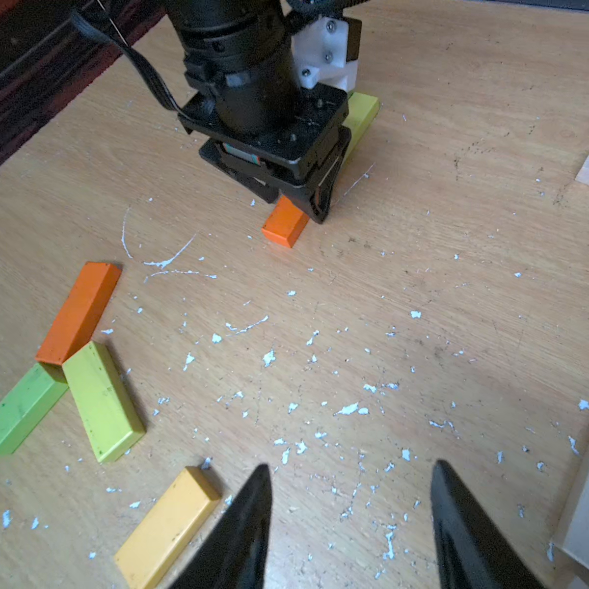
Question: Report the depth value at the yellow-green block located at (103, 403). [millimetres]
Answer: 245 millimetres

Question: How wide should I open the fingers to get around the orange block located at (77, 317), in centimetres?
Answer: 3.4 centimetres

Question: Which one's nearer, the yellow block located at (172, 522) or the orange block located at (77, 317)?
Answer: the yellow block

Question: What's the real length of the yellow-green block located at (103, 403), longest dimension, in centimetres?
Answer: 8.9 centimetres

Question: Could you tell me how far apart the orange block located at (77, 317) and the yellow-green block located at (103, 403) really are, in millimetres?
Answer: 84 millimetres

